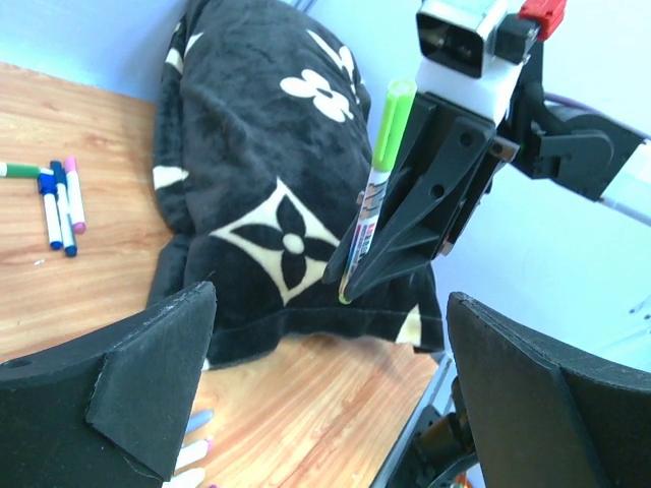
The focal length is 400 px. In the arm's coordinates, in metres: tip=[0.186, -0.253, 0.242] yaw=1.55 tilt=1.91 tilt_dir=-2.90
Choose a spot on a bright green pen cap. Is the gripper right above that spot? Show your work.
Bright green pen cap: pixel (401, 94)
Spot straight below the gripper: below the picture
Offset right in the picture ~ -0.018 m
Offset up in the picture ~ 0.053 m
Picture right, in the arm's axes = (cos(yaw), sin(yaw)) = (cos(1.55), sin(1.55)) = (0.021, 1.000)
Picture up, in the arm's axes = (-sin(yaw), cos(yaw)) = (-1.000, 0.021)
Move = offset right * picture right + offset up * picture up = -0.018 * (0.021, 1.000) + 0.053 * (-1.000, 0.021) = (-0.053, -0.017) m
Goal = tip + move = (0.186, -0.253) + (-0.053, -0.017) = (0.133, -0.270) m
Distance to move = sqrt((-0.053)**2 + (-0.017)**2) = 0.056 m
Lined up (within 0.02 m)? 0.056 >= 0.02, so no
